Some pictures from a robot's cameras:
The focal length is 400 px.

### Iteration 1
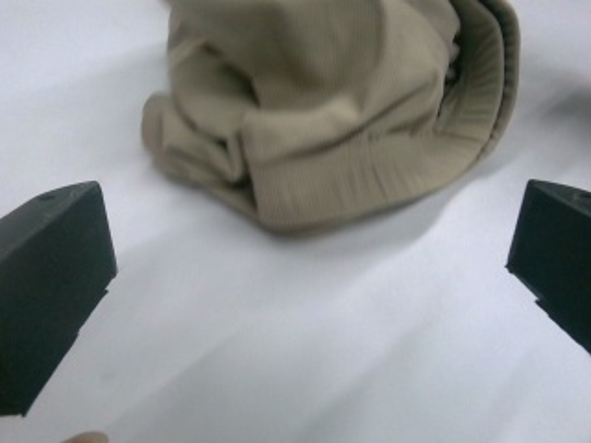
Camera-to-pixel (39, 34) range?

About 211 millimeters


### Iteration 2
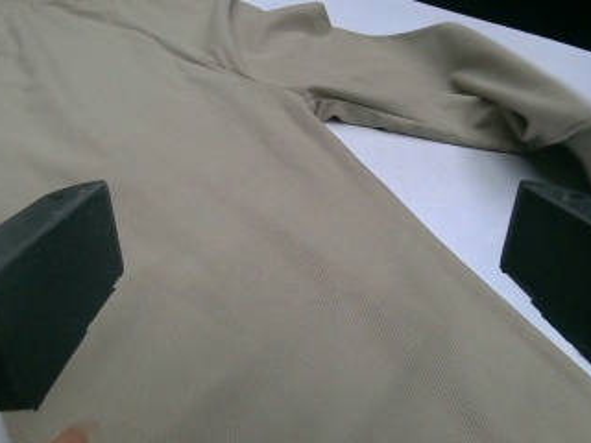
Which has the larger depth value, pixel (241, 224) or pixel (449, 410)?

Pixel (241, 224)

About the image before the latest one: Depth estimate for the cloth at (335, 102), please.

About 151 millimeters

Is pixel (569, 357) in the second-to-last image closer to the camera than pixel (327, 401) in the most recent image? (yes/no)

No


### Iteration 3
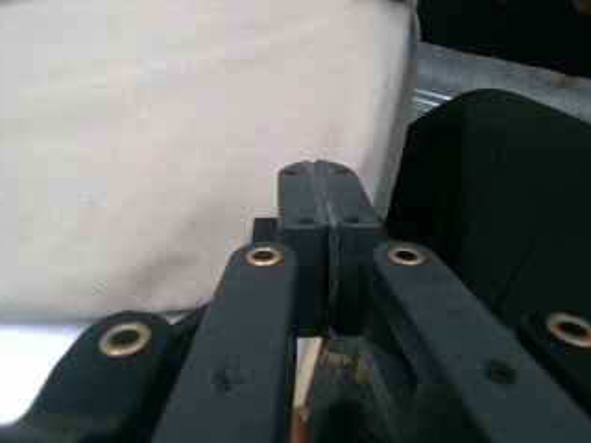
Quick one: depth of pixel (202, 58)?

About 159 millimeters

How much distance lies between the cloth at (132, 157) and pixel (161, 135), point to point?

About 13 millimeters


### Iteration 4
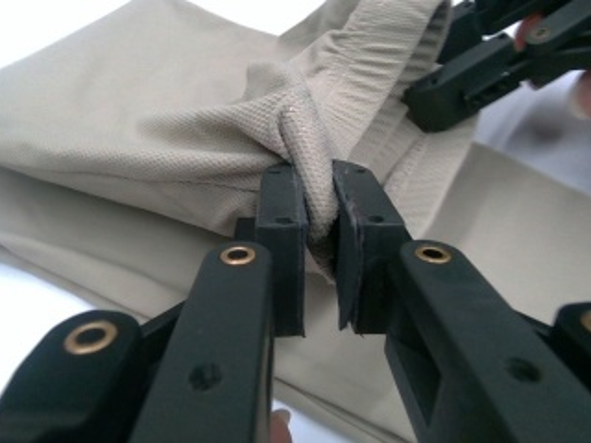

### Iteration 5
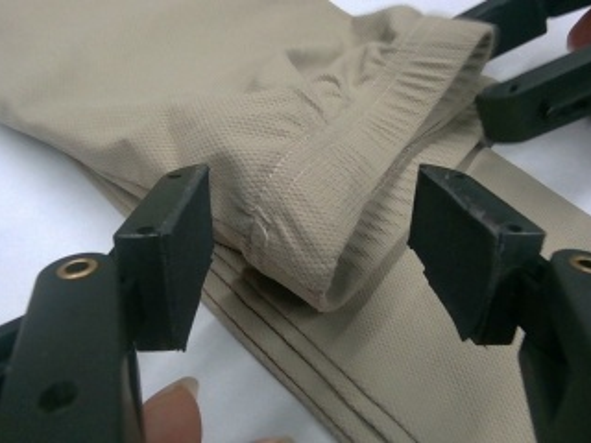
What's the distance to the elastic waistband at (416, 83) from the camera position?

About 129 millimeters

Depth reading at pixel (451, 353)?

About 115 millimeters

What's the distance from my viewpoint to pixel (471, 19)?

About 170 millimeters

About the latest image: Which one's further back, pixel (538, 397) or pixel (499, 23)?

Pixel (499, 23)

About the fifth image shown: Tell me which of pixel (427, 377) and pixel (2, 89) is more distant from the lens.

Pixel (2, 89)


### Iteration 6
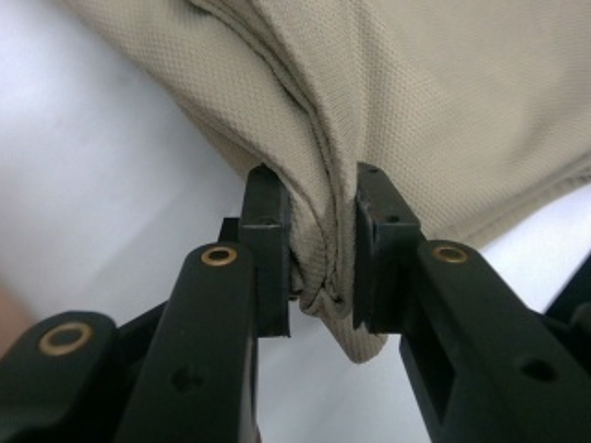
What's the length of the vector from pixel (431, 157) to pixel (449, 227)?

About 24 millimeters

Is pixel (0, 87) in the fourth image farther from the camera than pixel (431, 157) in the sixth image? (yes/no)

Yes

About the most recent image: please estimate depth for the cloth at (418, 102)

About 121 millimeters

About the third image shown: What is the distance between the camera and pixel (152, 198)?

About 121 millimeters

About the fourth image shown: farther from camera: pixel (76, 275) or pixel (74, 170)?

Pixel (76, 275)

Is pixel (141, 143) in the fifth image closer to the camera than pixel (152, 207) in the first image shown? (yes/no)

Yes

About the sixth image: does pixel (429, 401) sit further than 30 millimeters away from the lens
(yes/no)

Yes

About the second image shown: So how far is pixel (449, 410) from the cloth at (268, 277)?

About 76 millimeters

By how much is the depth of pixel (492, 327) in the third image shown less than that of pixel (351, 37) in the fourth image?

83 millimeters

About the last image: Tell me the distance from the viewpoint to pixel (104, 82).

About 135 millimeters

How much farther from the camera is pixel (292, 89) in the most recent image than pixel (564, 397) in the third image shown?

53 millimeters

